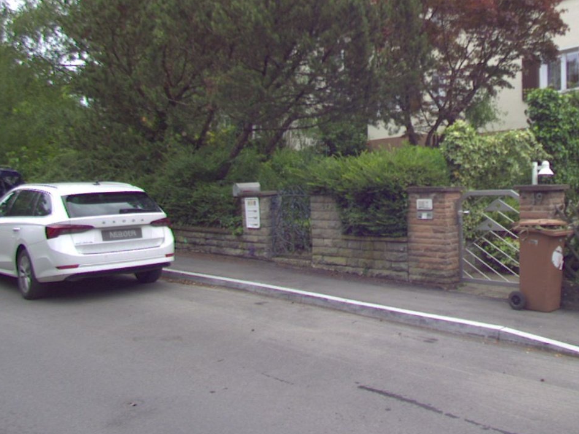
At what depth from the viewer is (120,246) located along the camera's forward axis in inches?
322

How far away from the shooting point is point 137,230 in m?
8.33

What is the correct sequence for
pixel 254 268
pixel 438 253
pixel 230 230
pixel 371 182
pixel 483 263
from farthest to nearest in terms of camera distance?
pixel 230 230
pixel 254 268
pixel 483 263
pixel 371 182
pixel 438 253

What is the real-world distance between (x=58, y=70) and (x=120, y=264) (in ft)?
53.2

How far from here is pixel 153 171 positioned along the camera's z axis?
1482cm

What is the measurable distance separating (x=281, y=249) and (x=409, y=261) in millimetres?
2955

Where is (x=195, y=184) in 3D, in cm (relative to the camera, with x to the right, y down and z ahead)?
(-173, -60, 1187)

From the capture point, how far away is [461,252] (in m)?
7.65

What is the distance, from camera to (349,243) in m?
8.83

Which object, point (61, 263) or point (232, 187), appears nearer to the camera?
point (61, 263)

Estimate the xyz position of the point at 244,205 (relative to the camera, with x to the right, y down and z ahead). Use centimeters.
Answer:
(-74, -20, 1062)

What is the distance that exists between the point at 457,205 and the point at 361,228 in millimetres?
1561

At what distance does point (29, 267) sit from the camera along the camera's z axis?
8.17 m

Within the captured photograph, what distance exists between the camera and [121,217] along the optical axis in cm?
819

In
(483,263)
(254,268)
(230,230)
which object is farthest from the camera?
(230,230)

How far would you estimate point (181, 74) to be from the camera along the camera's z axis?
1327 cm

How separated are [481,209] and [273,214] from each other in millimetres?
3462

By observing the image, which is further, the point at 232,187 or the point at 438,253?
the point at 232,187

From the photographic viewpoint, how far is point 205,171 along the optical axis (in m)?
11.7

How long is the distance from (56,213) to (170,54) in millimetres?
5570

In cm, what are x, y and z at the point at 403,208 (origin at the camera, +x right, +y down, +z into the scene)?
(154, -11, 808)

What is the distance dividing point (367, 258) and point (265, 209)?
2.35 metres

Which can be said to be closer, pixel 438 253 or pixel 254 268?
pixel 438 253
